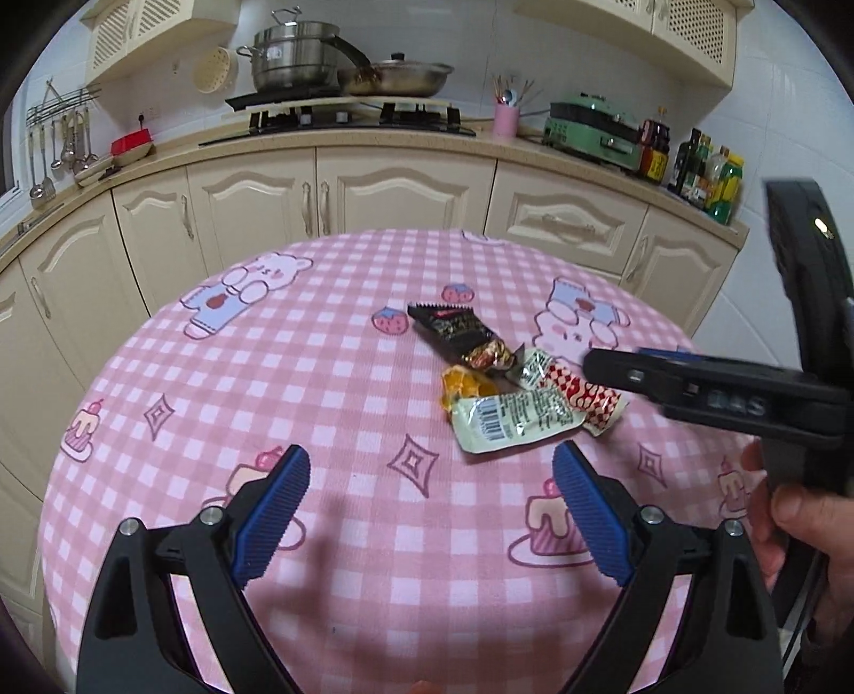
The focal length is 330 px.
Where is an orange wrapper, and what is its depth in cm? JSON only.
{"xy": [462, 385], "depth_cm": 17.8}
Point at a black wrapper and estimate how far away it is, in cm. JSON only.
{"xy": [459, 331], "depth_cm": 21.2}
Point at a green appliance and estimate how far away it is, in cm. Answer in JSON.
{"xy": [593, 131], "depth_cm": 62.2}
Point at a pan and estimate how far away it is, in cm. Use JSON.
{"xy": [401, 78], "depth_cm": 61.2}
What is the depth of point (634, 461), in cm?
16.3
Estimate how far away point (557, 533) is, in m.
0.132
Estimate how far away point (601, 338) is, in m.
0.247
